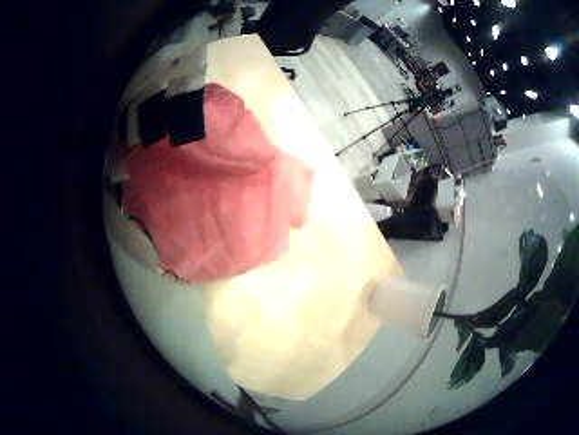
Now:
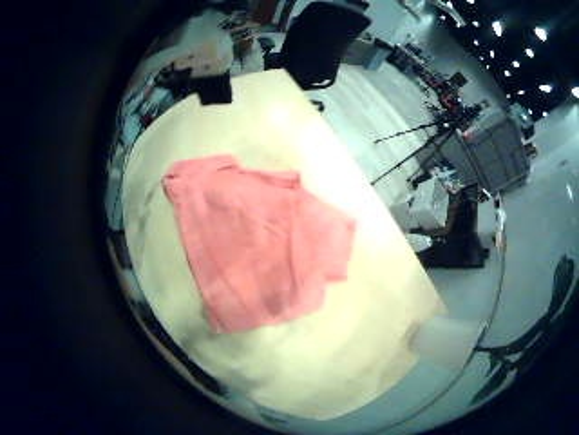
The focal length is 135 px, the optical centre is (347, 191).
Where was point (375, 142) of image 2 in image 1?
[344, 114]
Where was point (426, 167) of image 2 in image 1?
[392, 143]
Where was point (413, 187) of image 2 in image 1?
[378, 162]
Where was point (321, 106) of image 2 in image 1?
[292, 74]
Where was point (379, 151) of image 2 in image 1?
[346, 123]
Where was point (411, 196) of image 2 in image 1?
[375, 169]
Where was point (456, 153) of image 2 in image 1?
[424, 133]
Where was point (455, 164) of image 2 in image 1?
[421, 143]
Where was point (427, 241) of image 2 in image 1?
[388, 211]
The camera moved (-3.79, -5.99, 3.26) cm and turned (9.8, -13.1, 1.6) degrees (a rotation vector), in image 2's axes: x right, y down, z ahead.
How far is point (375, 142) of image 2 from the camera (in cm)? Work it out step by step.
Same point in image 1: (344, 114)
Lens distortion: too large to triangulate
Depth ≈ 157.3 cm
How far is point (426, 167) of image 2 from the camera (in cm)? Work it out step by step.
Same point in image 1: (392, 143)
Lens distortion: too large to triangulate
Depth ≈ 159.1 cm
